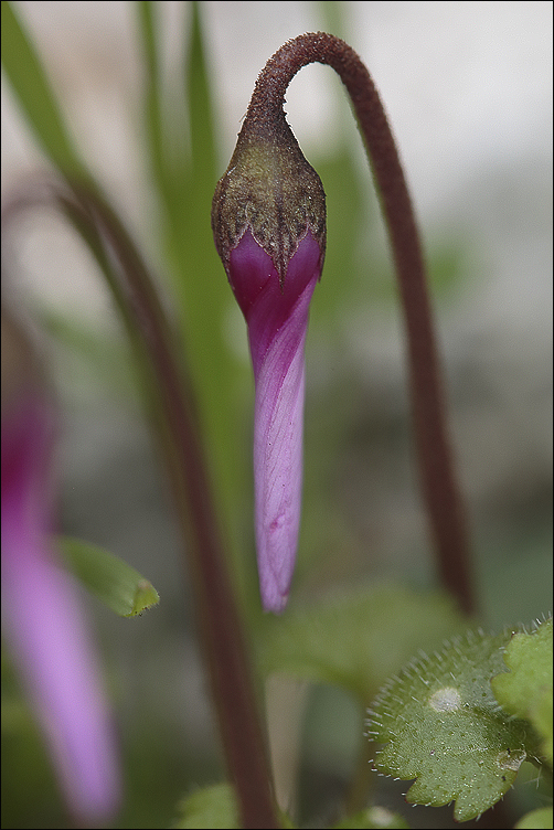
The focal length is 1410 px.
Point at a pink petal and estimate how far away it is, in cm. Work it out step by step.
Location: (276, 400)
Opposite edges: (249, 234), (276, 612)
Apparent size = sqrt((276 - 249)^2 + (612 - 234)^2) = 379 px
Actual size: about 1.8 cm
Depth = focal length * actual size / apparent size = 1410 * 1.8 / 379 = 6.7 cm
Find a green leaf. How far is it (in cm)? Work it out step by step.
Location: (355, 637)
Opposite edges: (258, 655), (461, 617)
Apparent size = sqrt((461 - 258)^2 + (655 - 617)^2) = 207 px
Actual size: about 1.4 cm
Depth = focal length * actual size / apparent size = 1410 * 1.4 / 207 = 9.5 cm
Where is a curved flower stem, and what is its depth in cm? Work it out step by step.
Location: (411, 288)
Opposite edges: (318, 32), (472, 610)
Apparent size = sqrt((472 - 318)^2 + (610 - 32)^2) = 598 px
Actual size: about 3.4 cm
Depth = focal length * actual size / apparent size = 1410 * 3.4 / 598 = 8.0 cm
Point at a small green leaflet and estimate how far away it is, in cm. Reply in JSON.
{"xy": [108, 577], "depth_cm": 7.1}
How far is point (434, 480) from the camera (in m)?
0.091
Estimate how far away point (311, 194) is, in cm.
6.8
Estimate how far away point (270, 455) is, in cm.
6.7
